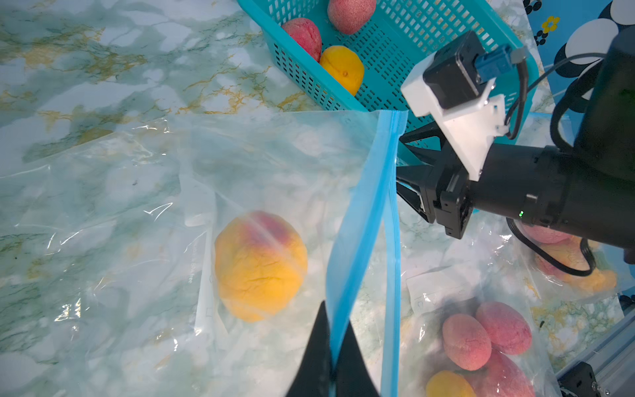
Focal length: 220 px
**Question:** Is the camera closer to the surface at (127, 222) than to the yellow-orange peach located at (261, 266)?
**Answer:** no

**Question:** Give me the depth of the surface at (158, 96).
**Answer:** That's 0.274 m.

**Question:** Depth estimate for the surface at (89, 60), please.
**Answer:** 0.259 m from the camera.

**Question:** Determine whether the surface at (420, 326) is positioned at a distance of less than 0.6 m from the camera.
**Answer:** yes

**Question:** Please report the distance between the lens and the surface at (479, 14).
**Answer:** About 0.325 m from the camera.

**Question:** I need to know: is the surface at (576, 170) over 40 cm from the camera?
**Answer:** no

